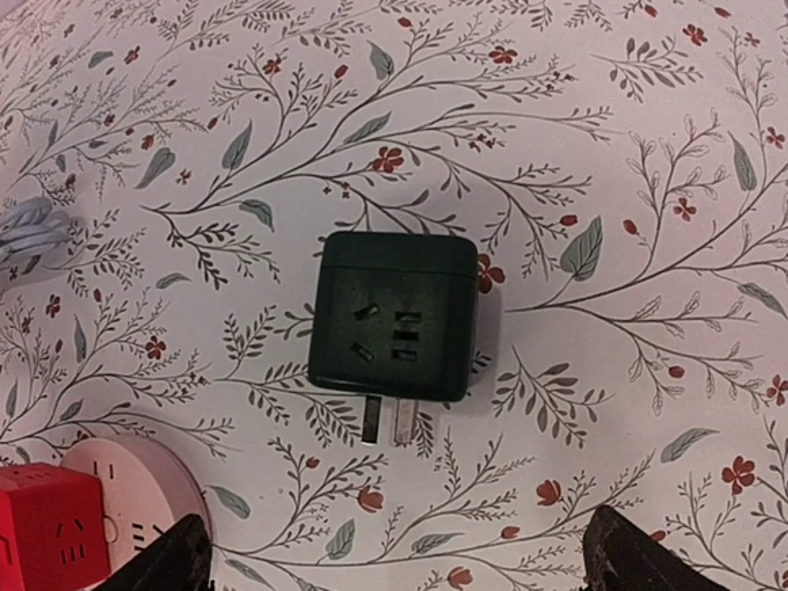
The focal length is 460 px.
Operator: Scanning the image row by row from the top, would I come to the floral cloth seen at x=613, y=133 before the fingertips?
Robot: yes
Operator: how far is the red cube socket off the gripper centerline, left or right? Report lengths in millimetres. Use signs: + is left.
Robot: 162
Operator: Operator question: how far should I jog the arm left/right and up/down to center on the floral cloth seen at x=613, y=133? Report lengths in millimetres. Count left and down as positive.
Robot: -113, -80
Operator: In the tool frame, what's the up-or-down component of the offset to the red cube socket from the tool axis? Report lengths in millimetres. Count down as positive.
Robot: 64
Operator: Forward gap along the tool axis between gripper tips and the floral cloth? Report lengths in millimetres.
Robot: 162
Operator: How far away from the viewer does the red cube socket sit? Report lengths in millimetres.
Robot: 156
